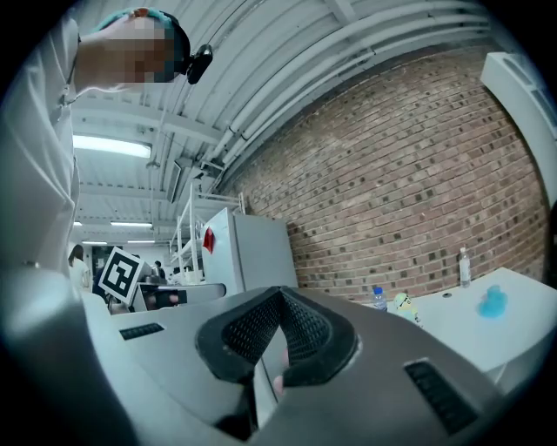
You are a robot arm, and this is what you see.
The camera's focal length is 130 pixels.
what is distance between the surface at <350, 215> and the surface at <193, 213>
Straight line: 127.6cm.
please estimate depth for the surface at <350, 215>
Maybe 83.0cm.
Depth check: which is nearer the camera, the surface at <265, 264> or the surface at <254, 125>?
The surface at <265, 264>.
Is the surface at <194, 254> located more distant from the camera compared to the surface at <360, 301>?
yes
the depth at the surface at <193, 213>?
About 107.3cm from the camera.
